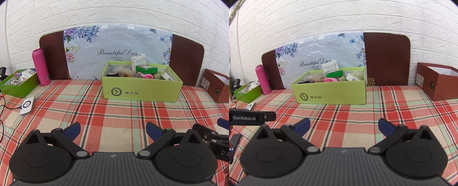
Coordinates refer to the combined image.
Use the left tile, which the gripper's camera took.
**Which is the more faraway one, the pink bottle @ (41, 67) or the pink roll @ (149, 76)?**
The pink bottle

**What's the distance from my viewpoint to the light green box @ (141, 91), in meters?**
0.347 m

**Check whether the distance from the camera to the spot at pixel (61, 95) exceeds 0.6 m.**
No

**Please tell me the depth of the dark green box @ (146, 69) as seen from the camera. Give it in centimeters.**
34.5 cm

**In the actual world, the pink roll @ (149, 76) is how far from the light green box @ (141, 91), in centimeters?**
5.8 cm

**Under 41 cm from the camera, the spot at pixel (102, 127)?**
Yes

